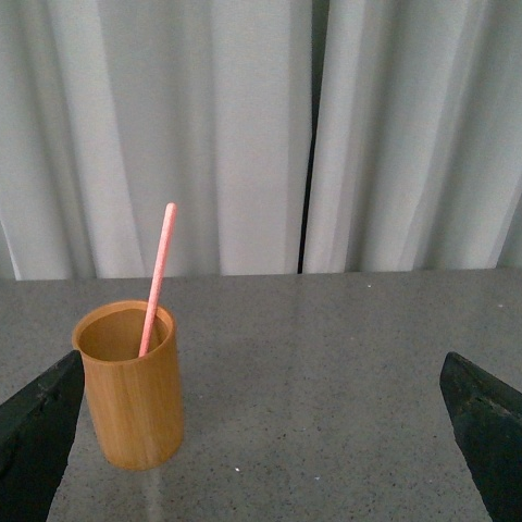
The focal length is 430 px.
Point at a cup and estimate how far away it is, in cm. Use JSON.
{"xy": [133, 392], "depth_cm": 32.4}
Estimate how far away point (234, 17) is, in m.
0.48
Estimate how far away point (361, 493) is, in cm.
35.7
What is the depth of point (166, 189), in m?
0.60
